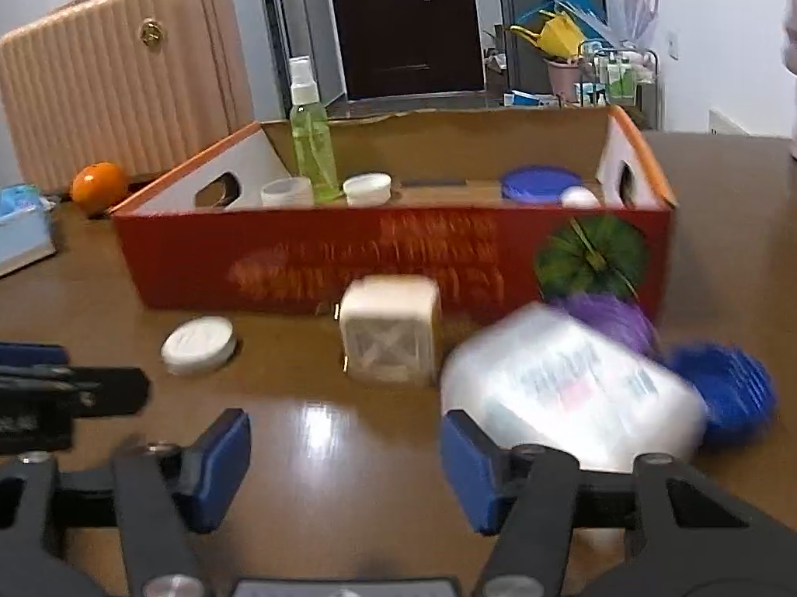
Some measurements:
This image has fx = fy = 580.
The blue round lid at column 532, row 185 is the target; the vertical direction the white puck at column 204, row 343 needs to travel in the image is up.
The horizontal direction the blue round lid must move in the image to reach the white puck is left.
